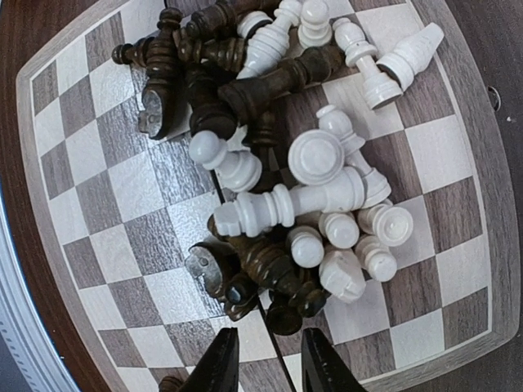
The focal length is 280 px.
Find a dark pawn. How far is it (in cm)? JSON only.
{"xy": [249, 95], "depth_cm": 9.3}
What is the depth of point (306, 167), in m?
0.073
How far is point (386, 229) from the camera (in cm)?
8.8
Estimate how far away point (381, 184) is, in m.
0.101
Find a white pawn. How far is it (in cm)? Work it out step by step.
Pixel: (239, 169)
Edges: (191, 141), (257, 181)
Span in the image = sqrt((257 - 191)^2 + (181 - 141)^2) = 77 px
Physical span ≈ 2.8 cm
Depth = focal length * physical span / span in the image = 280 * 2.8 / 77 = 10.2 cm
